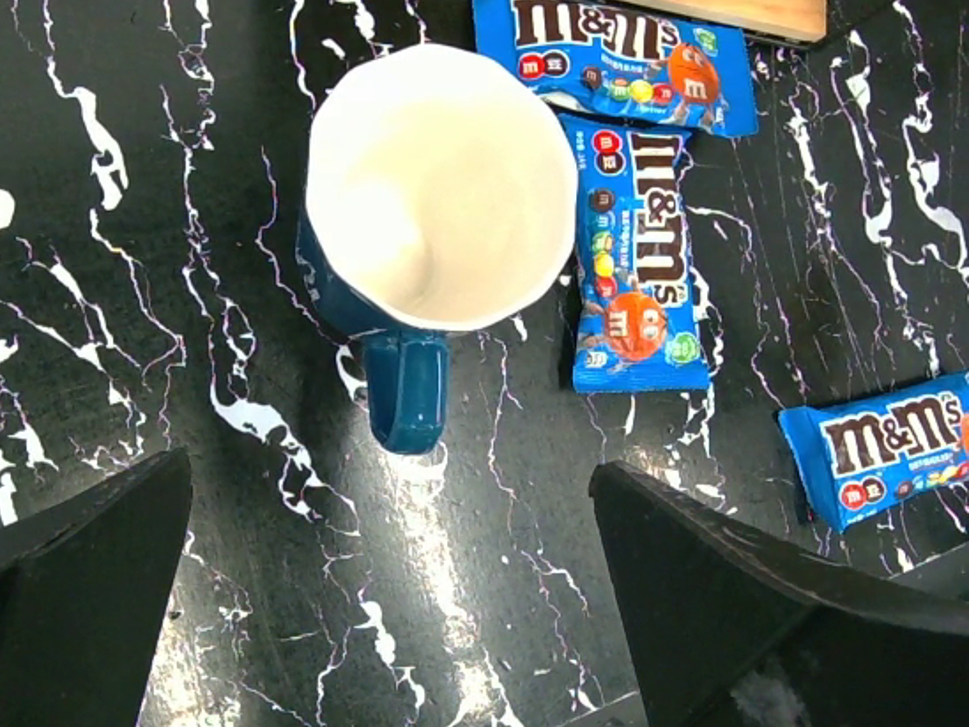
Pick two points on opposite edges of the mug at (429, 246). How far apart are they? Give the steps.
Real span ≈ 7.2 cm
Opposite edges: (309, 159), (516, 310)
Span in pixels = sqrt((516 - 309)^2 + (310 - 159)^2) = 256 px
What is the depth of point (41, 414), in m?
0.273
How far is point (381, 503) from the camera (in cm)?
30.2
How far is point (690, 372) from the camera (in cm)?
31.8
